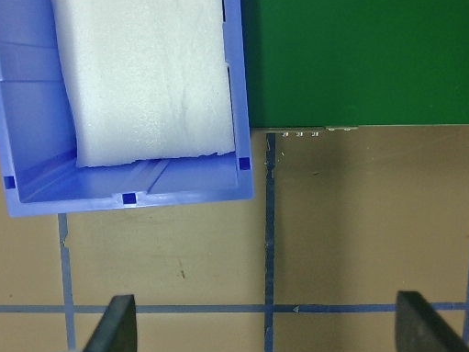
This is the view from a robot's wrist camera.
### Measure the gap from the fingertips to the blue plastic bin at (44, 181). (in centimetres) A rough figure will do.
28 cm

